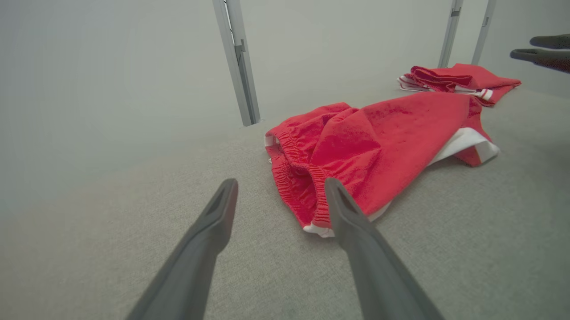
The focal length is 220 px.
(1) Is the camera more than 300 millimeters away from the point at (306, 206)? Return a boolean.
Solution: False
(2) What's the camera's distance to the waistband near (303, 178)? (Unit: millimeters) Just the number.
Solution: 220
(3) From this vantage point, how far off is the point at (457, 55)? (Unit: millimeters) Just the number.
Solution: 1016
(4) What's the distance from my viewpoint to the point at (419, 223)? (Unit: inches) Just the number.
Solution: 7.8
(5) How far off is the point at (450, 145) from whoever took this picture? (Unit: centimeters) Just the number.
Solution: 23.7
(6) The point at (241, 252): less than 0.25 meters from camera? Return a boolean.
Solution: True
